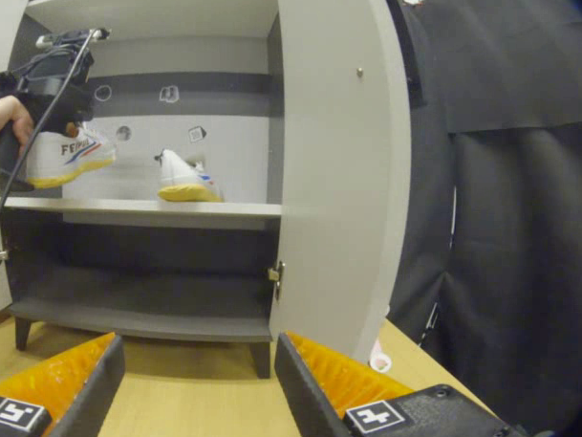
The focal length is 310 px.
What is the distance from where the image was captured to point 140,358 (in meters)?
0.45

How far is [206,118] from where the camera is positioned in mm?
634

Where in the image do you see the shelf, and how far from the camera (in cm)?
(148,208), 37.2 cm

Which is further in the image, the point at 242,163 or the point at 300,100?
the point at 242,163

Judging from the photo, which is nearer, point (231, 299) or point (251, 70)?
point (231, 299)

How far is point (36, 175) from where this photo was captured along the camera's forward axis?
0.22 meters

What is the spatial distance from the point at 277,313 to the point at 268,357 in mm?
129

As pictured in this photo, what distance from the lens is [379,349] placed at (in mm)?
626

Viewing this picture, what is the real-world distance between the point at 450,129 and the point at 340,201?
1029 millimetres

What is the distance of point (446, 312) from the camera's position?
3.420ft

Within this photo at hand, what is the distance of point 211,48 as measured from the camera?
607mm

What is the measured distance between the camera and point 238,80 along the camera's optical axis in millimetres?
633

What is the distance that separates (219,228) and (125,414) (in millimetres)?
460

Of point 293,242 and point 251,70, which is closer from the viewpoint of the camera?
point 293,242

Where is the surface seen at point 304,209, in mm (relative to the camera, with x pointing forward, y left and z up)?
(322, -14, 10)

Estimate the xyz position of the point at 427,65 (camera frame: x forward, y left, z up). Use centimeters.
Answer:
(97.6, -59.6, 65.2)

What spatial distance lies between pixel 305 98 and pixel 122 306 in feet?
1.45

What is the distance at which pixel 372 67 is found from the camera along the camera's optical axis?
173mm
